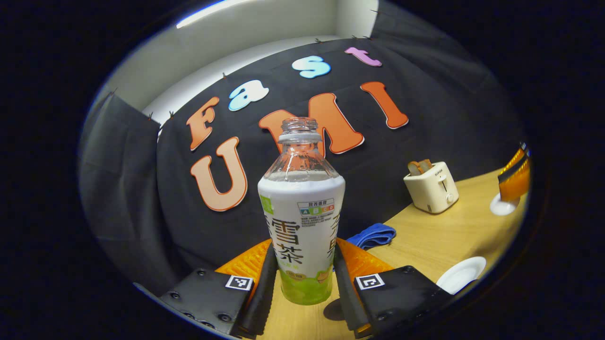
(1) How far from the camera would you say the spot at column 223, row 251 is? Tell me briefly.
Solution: 45.9 cm, roughly.
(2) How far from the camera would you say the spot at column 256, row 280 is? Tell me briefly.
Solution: 6.9 cm, roughly.
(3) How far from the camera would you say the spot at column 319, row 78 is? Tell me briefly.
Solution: 49.7 cm, roughly.
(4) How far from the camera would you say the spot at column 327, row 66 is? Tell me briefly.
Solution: 49.7 cm, roughly.
